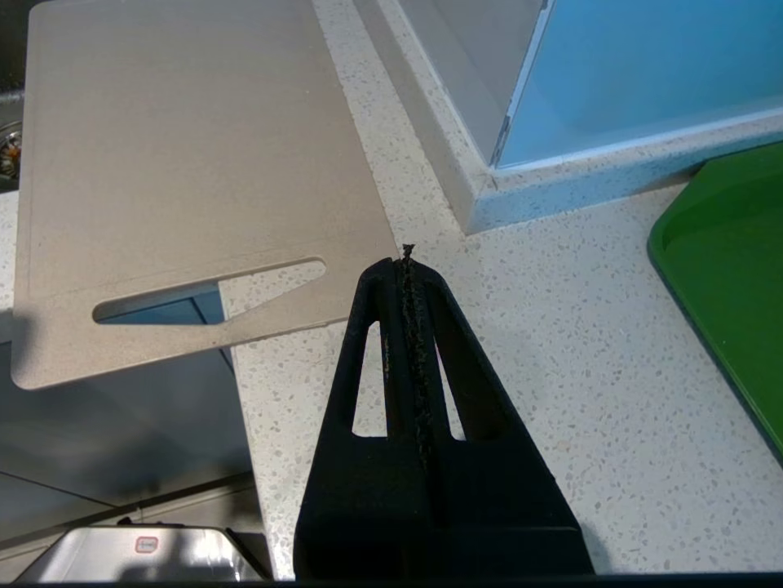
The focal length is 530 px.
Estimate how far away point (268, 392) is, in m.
0.32
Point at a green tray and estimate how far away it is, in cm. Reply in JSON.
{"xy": [759, 239], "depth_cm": 37.0}
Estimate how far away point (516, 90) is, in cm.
28.3
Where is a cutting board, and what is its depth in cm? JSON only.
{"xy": [197, 182], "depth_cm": 38.8}
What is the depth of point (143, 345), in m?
0.33
